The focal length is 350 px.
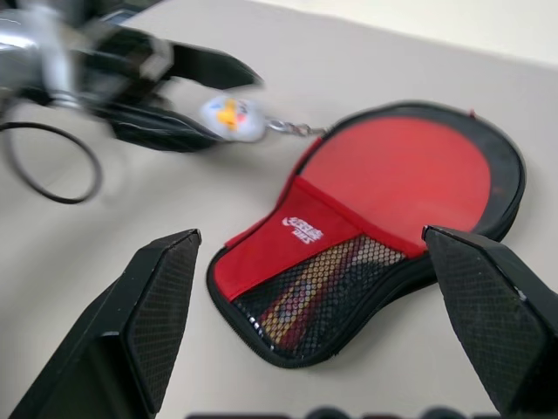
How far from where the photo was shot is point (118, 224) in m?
0.332

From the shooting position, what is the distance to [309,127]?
0.386 meters

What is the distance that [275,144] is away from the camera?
0.376 meters

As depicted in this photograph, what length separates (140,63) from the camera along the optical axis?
0.221 m

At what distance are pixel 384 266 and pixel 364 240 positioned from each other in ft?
0.081

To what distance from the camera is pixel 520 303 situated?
6.4 cm

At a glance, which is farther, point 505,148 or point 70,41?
point 505,148

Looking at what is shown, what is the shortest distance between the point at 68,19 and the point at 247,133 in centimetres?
17.2

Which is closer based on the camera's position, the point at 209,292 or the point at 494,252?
the point at 494,252

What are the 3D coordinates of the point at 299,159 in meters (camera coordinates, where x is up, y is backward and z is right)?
(0.047, -0.328, 0.024)

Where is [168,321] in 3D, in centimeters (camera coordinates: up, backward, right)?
(-2.6, -7.8, -2.4)

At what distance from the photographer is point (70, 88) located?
212 mm

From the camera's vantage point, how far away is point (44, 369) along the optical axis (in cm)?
5.6

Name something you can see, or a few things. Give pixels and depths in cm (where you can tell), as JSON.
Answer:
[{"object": "mesh", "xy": [309, 292]}, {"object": "small white charm", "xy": [234, 116], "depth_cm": 33.8}]

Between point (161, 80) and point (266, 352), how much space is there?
20.1cm

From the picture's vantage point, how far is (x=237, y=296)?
0.242 meters

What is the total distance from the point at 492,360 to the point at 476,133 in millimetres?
285

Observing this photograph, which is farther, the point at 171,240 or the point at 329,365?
the point at 329,365
